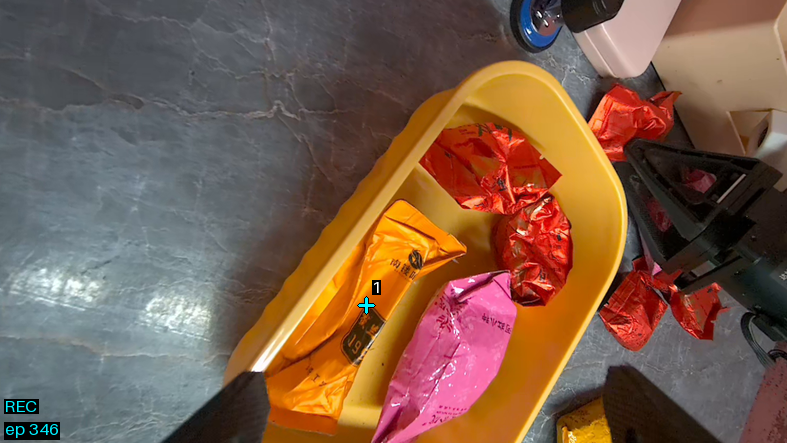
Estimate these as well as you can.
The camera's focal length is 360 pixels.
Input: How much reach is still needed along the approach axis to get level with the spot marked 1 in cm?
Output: 8.0 cm
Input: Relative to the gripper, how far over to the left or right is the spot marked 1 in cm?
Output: left 3.8 cm
